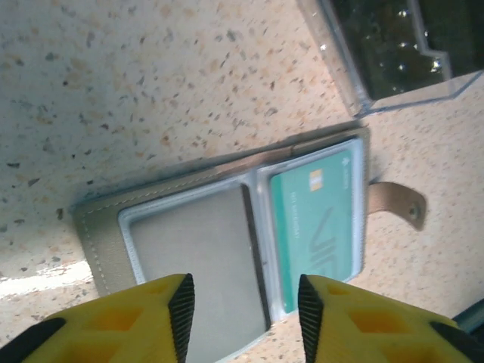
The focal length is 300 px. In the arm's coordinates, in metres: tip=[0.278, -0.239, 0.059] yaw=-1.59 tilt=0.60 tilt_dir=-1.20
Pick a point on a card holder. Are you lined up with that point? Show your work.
Card holder: at (188, 249)
Going straight down, the gripper lands at: (187, 232)
Gap right in the picture ≈ -0.001 m
Gap up in the picture ≈ -0.009 m
Picture right, in the arm's axes = (cos(yaw), sin(yaw)) = (cos(-1.59), sin(-1.59)) = (-0.019, -1.000)
Picture up, in the arm's axes = (-sin(yaw), cos(yaw)) = (1.000, -0.019)
Move = gap right × picture right + gap up × picture up = -0.001 × (-0.019, -1.000) + (-0.009) × (1.000, -0.019) = (-0.009, 0.001) m
Target = tip + move = (0.278, -0.239) + (-0.009, 0.001) = (0.269, -0.238) m
Length of the move = √((-0.009)² + 0.001²) = 0.009 m
Lined up (within 0.02 m)? 0.009 < 0.02, so yes
